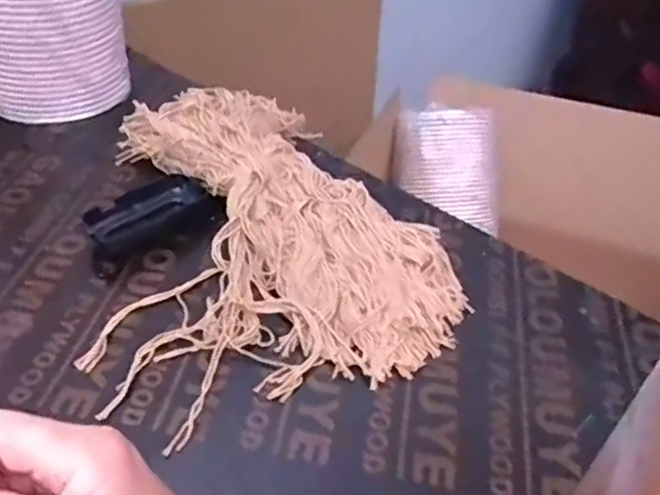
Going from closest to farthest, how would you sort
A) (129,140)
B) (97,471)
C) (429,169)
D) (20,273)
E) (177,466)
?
(97,471), (177,466), (20,273), (129,140), (429,169)

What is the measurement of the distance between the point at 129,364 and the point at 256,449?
119 millimetres

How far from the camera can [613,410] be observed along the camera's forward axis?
0.466 meters

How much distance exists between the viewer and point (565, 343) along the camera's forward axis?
512 millimetres

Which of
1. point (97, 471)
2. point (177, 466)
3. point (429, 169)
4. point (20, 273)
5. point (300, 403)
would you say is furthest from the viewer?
point (429, 169)

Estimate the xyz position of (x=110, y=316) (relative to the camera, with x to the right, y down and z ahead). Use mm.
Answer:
(-172, 54, 516)

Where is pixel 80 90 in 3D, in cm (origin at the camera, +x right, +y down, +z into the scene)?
(-27.0, -16.9, 70.9)

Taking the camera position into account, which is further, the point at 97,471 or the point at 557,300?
the point at 557,300

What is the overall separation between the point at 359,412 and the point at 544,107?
0.841 metres

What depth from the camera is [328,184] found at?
590 mm

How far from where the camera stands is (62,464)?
10.60 inches

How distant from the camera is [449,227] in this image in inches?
24.39

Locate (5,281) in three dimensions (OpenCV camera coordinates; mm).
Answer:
(-267, 28, 540)

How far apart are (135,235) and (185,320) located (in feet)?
0.382

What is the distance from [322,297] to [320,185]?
0.388 ft

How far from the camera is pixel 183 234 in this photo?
1.953ft

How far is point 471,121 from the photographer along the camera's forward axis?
3.556ft

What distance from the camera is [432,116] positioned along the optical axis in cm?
110.6

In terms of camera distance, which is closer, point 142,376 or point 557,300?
point 142,376

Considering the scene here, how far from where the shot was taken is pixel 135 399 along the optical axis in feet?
1.505

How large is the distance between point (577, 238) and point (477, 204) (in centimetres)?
25.1

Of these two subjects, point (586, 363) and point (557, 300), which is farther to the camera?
point (557, 300)

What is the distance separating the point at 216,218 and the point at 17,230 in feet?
0.589
